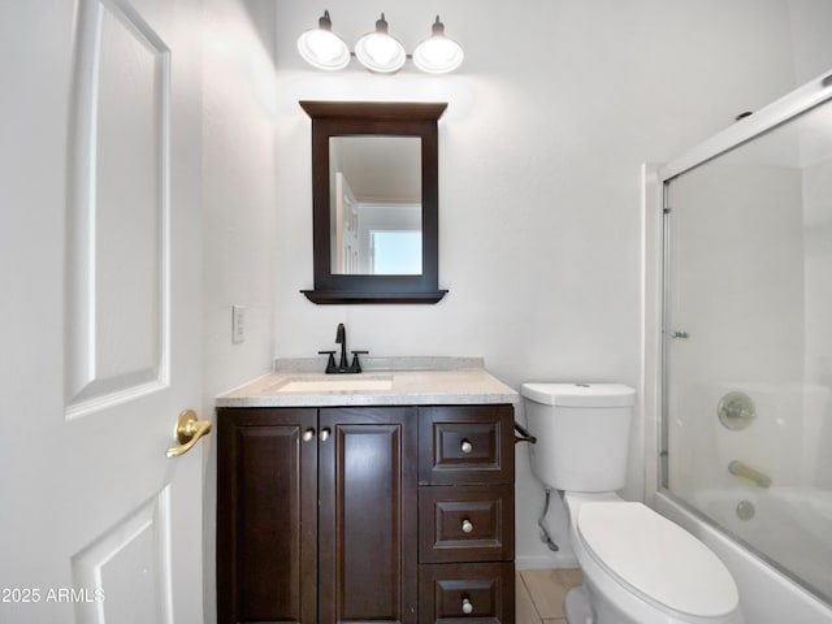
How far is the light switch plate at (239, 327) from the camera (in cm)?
114.8
